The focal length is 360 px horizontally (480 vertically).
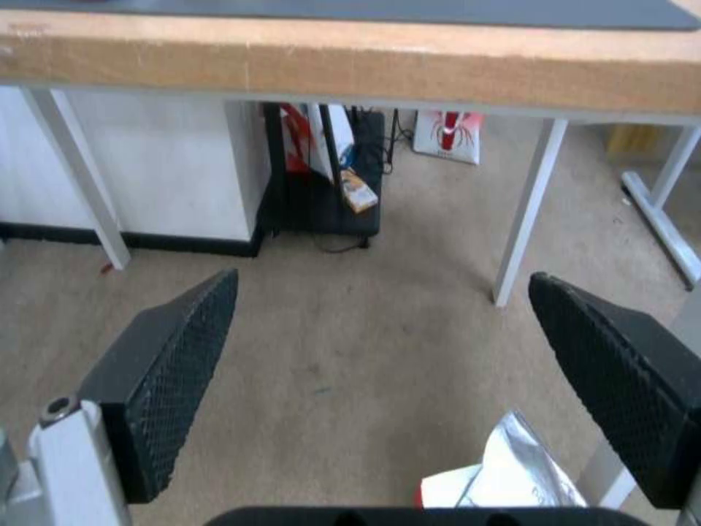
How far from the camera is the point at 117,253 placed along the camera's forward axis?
3.759 ft

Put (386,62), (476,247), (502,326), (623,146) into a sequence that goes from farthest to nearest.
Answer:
(623,146) > (476,247) > (502,326) > (386,62)

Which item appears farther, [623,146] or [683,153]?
[623,146]

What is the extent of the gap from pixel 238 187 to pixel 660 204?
152.0 cm

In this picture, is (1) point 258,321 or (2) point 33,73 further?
(1) point 258,321

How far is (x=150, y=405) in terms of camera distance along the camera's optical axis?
0.07 m

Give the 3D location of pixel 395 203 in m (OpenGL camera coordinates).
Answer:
(0.172, 0.185, -1.398)

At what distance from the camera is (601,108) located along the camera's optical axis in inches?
7.10

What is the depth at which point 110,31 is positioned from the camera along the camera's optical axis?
20.5 centimetres

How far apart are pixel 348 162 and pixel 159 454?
4.449 ft

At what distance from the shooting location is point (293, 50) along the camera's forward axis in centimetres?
19.1

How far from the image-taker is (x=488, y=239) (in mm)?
1273

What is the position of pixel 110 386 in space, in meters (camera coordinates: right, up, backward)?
(-0.047, -0.017, -0.067)

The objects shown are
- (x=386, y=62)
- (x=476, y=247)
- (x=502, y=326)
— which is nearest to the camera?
(x=386, y=62)

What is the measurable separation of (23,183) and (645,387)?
1.56 m

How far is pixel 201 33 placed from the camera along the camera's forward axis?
0.20 meters

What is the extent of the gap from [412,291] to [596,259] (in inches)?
26.19

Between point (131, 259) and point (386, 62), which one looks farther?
point (131, 259)

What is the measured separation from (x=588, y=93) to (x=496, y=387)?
84.0cm

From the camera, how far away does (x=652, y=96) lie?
6.91 inches

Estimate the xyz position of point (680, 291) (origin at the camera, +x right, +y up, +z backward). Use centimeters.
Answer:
(105.1, -6.1, -111.6)

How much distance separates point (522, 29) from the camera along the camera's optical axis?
0.20m

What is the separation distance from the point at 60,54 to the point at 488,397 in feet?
3.07
